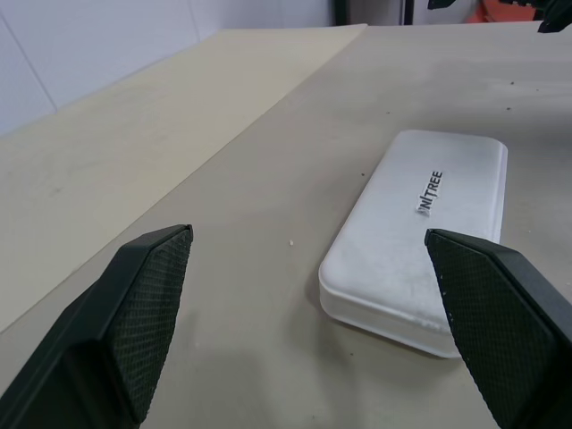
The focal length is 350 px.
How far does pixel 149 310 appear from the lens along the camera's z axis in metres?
0.071

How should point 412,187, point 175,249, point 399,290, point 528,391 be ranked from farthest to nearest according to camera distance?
point 412,187
point 399,290
point 175,249
point 528,391

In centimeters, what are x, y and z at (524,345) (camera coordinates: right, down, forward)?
(4.3, 2.4, 6.3)

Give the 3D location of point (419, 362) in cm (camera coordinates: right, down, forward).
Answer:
(6.1, 6.7, 16.0)

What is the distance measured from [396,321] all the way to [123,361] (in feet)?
0.412

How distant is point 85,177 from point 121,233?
5.10 inches

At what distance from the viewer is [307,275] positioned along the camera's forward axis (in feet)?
0.702

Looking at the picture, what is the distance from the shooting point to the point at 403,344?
16.8 centimetres

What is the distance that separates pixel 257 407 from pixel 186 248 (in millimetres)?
95

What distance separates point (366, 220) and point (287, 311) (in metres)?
0.068

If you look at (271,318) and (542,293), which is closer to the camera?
(542,293)

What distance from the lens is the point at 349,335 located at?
176 mm

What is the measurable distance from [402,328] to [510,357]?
0.095 meters

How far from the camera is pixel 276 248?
0.776 ft

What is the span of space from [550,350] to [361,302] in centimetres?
10.7

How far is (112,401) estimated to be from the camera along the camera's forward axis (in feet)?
0.204

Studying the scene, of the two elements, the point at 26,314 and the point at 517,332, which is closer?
the point at 517,332

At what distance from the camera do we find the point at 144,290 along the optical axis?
6.9 cm

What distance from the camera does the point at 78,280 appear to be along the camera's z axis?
252 millimetres

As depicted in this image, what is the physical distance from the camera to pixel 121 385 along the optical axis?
0.061m

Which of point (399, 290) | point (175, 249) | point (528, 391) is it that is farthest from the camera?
point (399, 290)

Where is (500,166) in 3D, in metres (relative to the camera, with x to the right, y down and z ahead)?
(0.146, -0.034, 0.237)

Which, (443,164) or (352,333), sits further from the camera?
(443,164)
